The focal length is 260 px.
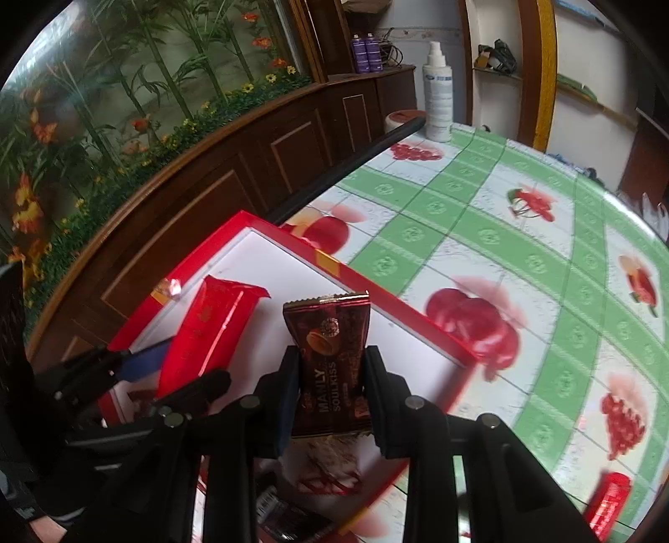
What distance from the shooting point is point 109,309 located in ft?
2.212

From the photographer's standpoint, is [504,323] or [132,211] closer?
[504,323]

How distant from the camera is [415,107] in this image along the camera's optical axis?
1.205 m

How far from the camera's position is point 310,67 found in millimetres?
813

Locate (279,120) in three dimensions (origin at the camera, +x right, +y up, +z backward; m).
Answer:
(-0.200, 0.669, -0.851)

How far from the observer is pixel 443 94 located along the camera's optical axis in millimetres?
273

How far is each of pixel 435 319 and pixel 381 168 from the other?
22.9cm

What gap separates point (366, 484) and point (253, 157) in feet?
3.354

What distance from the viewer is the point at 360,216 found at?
0.269 meters

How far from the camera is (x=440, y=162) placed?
308 millimetres

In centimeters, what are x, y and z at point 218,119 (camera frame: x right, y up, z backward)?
(-40.4, 60.9, -71.8)

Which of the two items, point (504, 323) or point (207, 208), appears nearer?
point (504, 323)

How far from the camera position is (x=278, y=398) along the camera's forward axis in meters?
0.082

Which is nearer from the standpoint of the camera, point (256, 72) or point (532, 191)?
point (532, 191)

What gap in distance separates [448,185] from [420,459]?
307 millimetres

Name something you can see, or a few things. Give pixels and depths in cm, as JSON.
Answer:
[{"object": "red-rimmed tray", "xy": [418, 319], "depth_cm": 16.6}, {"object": "table", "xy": [481, 234], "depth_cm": 22.6}, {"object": "white spray bottle", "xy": [438, 92], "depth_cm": 27.1}]

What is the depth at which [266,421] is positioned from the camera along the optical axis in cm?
7.3

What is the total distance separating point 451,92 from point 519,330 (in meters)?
0.349
